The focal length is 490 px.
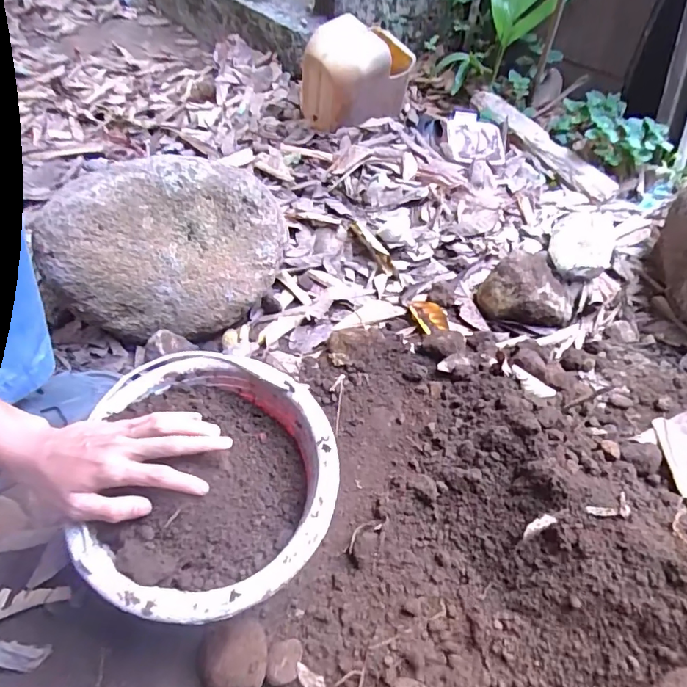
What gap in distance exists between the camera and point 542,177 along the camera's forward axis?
98.0 centimetres

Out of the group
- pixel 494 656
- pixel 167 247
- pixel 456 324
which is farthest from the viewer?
pixel 456 324

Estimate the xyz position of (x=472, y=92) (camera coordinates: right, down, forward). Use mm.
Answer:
(315, -614, 1198)

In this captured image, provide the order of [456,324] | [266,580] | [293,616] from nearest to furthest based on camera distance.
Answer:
[266,580]
[293,616]
[456,324]

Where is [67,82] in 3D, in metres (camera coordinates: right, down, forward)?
(-0.675, -0.639, 1.200)

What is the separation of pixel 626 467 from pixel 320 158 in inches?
29.93

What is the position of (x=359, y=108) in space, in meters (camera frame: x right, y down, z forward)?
(0.032, -0.470, 0.982)

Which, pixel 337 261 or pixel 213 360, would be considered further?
pixel 337 261

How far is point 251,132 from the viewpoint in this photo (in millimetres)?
1064

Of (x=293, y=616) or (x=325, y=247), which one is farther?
(x=325, y=247)

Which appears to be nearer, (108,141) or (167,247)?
(167,247)

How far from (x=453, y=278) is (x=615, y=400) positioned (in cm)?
30.2

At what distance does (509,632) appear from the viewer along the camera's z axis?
48.3cm

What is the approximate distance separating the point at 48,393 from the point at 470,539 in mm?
550

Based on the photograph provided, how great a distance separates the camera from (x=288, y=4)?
1234mm

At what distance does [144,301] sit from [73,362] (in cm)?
14.8

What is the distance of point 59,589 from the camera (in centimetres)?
52.0

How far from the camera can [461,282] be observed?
817 mm

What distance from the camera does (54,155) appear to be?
0.970 m

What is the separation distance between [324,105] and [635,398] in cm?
77.9

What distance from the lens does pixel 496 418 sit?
2.045 feet

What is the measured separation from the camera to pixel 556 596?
18.79 inches

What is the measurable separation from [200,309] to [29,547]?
1.129 ft
